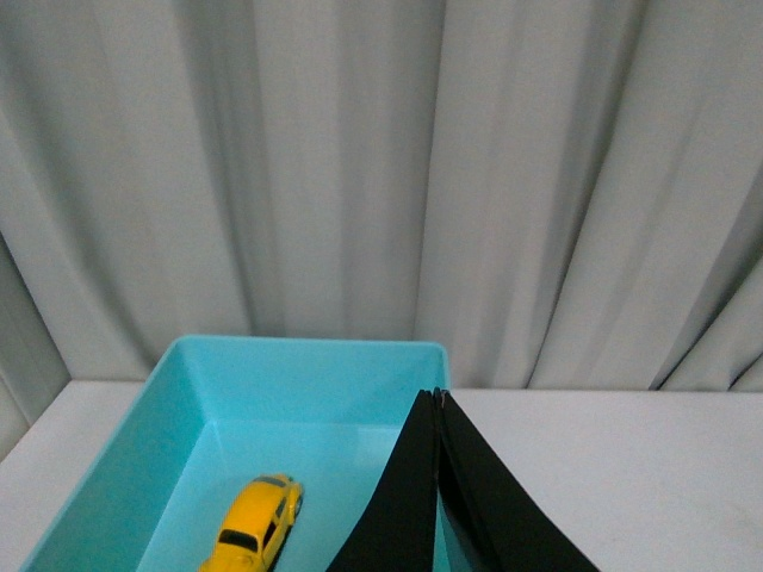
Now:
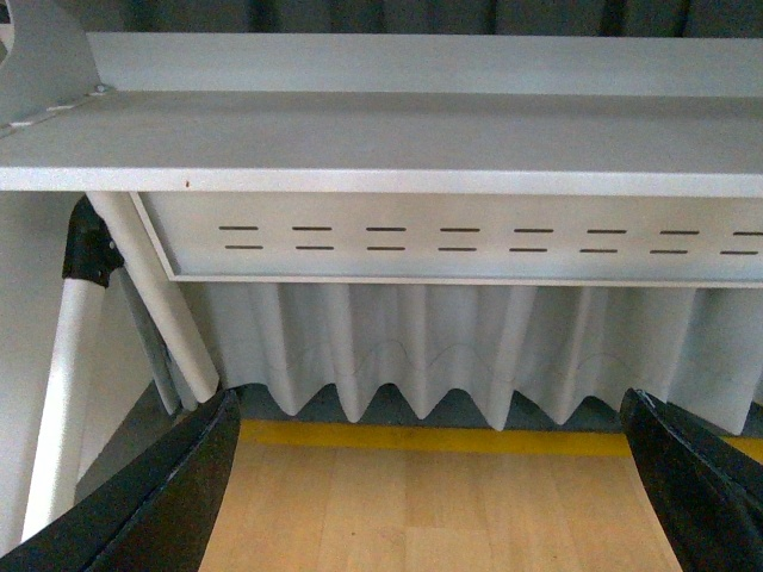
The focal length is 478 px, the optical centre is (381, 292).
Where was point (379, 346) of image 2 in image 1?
hidden
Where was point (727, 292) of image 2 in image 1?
out of view
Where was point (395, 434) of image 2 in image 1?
hidden
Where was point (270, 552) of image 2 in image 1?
out of view
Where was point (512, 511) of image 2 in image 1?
out of view
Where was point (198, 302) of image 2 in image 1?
hidden
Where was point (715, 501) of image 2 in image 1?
on the gripper
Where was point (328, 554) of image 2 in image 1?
out of view
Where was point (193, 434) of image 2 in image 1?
on the gripper
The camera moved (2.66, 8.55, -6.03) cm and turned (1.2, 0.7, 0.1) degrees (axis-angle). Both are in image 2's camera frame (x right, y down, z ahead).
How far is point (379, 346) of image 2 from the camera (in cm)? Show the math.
In image 1: hidden, so can't triangulate
Depth by eye ≈ 78.2 cm
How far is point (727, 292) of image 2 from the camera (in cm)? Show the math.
In image 1: out of view, so can't triangulate
Depth by eye ≈ 65.0 cm
